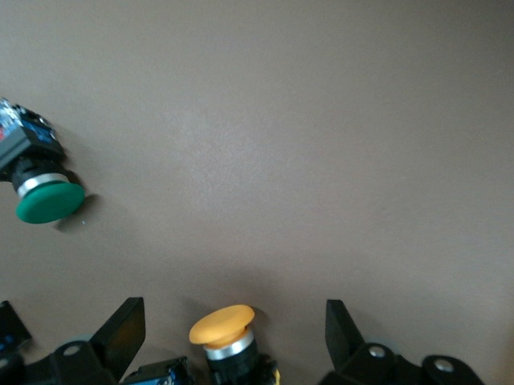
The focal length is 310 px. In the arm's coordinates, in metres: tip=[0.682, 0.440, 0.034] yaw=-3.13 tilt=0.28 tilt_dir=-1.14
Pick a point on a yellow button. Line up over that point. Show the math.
Yellow button: pixel (223, 326)
Going straight down, the gripper lands at: (248, 294)
Offset right in the picture: about -0.009 m
Offset up in the picture: about -0.013 m
Picture right, in the arm's axes = (cos(yaw), sin(yaw)) = (cos(-3.13), sin(-3.13)) = (-1.000, -0.012)
Picture up, in the arm's axes = (-sin(yaw), cos(yaw)) = (0.012, -1.000)
Move = offset right * picture right + offset up * picture up = -0.009 * (-1.000, -0.012) + (-0.013) * (0.012, -1.000) = (0.009, 0.013) m
Goal = tip + move = (0.682, 0.440) + (0.009, 0.013) = (0.691, 0.453) m
Length of the move = sqrt(0.009^2 + 0.013^2) = 0.016 m
Lined up before the move (within 0.02 m)? 0.016 < 0.02, so yes
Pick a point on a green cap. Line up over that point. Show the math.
Green cap: pixel (50, 202)
Going straight down, the gripper lands at: (248, 294)
Offset right in the picture: about -0.118 m
Offset up in the picture: about 0.058 m
Picture right, in the arm's axes = (cos(yaw), sin(yaw)) = (cos(-3.13), sin(-3.13)) = (-1.000, -0.012)
Picture up, in the arm's axes = (-sin(yaw), cos(yaw)) = (0.012, -1.000)
Move = offset right * picture right + offset up * picture up = -0.118 * (-1.000, -0.012) + 0.058 * (0.012, -1.000) = (0.119, -0.057) m
Goal = tip + move = (0.682, 0.440) + (0.119, -0.057) = (0.801, 0.383) m
Length of the move = sqrt(0.119^2 + (-0.057)^2) = 0.132 m
Lined up before the move (within 0.02 m)? 0.132 >= 0.02, so no
